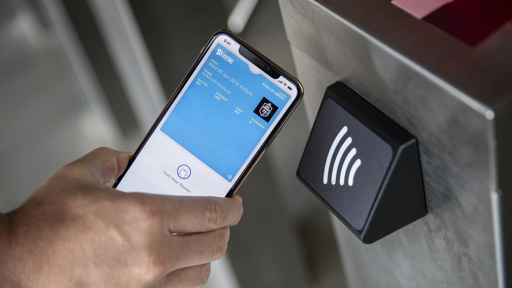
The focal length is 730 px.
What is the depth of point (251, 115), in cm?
43.9
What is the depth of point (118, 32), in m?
0.597
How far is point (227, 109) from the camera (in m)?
0.443
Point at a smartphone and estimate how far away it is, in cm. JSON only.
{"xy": [213, 122], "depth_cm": 45.0}
